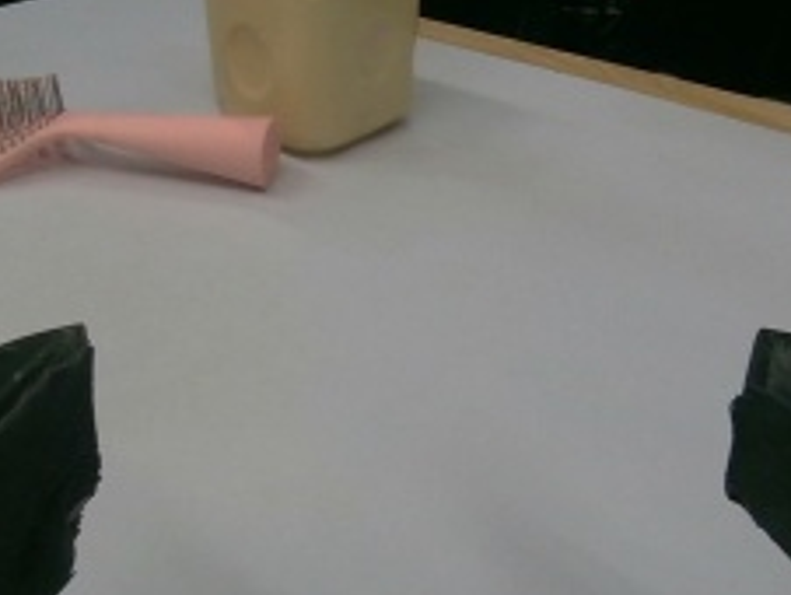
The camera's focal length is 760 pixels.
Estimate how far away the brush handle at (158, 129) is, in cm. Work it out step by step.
Physical span ≈ 9.6 cm
Endpoints: (78, 112), (279, 156)
Apparent span = √((279 - 78)² + (156 - 112)²) = 206 px
Distance = focal length · physical span / apparent span = 760 · 9.6 / 206 = 35.4 cm
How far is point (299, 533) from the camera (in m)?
0.19
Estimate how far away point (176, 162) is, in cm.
34.1
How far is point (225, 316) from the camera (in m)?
0.27
